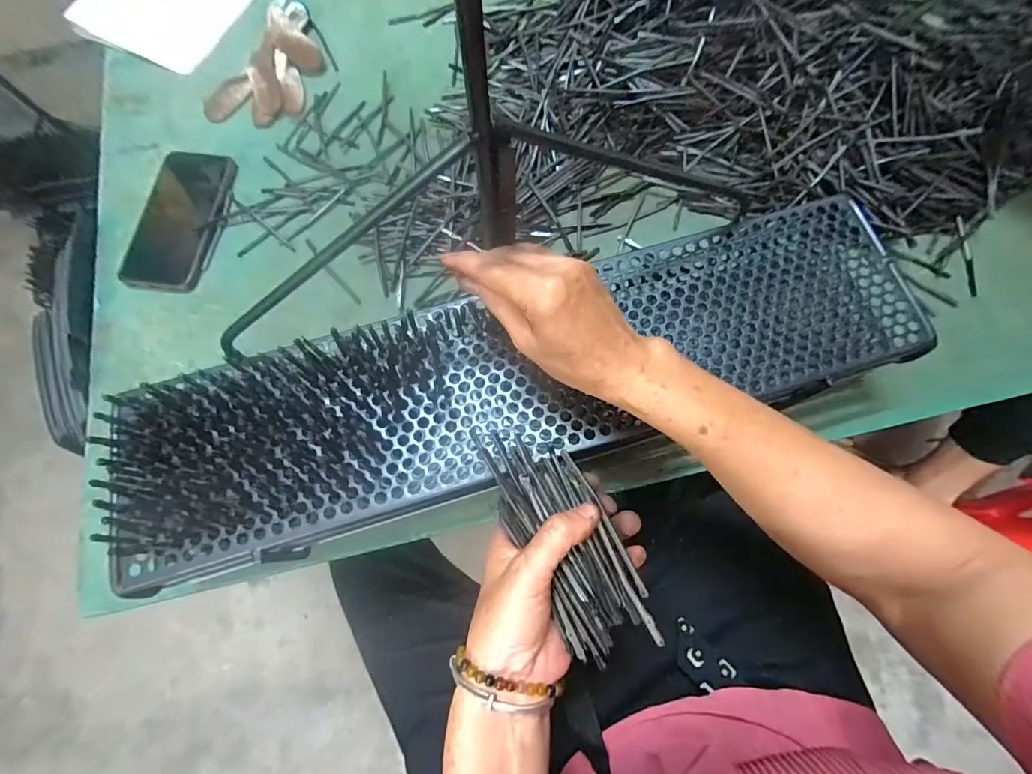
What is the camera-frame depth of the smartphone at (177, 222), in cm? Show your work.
Opposite edges: (209, 155), (154, 290)
Real span across the view ≈ 15.4 cm
Apparent span = sqrt((209 - 154)^2 + (290 - 155)^2) = 146 px
Focal length ≈ 440 px
Depth = focal length * real span / apparent span = 440 * 15.4 / 146 = 46.4 cm
